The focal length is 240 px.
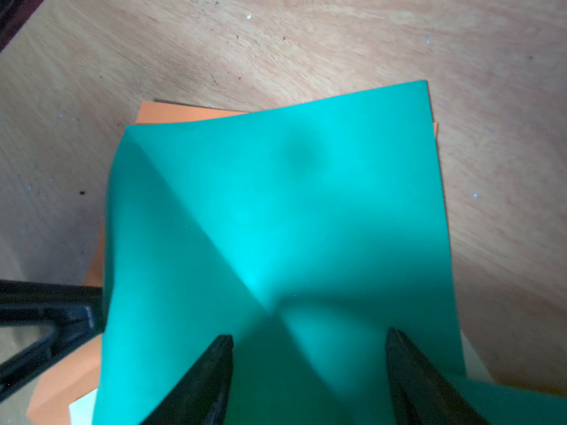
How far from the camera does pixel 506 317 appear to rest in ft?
0.275

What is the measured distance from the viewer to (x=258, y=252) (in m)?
0.119

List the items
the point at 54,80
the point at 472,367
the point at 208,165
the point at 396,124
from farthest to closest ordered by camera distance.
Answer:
the point at 54,80
the point at 208,165
the point at 396,124
the point at 472,367

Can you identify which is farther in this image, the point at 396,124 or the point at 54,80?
the point at 54,80

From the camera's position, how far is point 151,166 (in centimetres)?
15.5

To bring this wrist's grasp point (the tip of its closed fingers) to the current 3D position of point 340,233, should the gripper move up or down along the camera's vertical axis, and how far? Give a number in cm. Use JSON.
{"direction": "up", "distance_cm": 4.1}

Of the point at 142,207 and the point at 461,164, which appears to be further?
the point at 142,207

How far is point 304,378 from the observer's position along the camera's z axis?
0.330 feet

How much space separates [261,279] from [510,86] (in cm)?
14.6

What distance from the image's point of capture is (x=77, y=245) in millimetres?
171

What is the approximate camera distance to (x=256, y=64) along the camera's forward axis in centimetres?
15.9

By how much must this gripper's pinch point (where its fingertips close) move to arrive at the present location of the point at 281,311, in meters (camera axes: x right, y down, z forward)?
(-0.009, -0.008, 0.014)

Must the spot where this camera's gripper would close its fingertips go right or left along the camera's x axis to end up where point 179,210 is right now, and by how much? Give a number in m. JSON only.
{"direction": "left", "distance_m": 0.066}

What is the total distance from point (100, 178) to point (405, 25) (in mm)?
220

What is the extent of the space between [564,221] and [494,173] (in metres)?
0.029

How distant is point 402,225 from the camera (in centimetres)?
10.3

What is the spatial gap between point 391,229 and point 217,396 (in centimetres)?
9.0

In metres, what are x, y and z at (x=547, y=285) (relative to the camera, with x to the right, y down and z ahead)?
(0.100, 0.026, 0.082)

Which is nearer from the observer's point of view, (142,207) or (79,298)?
(79,298)

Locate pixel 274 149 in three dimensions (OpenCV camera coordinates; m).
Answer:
(-0.004, -0.032, 0.132)

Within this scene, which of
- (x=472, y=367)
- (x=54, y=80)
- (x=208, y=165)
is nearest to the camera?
(x=472, y=367)

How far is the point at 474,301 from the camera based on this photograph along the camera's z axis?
8.8cm

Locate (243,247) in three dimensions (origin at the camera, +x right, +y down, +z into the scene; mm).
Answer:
(-19, 16, 122)

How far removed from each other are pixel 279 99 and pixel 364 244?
3.76 inches

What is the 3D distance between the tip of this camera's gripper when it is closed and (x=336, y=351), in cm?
1.5

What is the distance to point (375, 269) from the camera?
4.01 inches

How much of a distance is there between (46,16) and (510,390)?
466mm
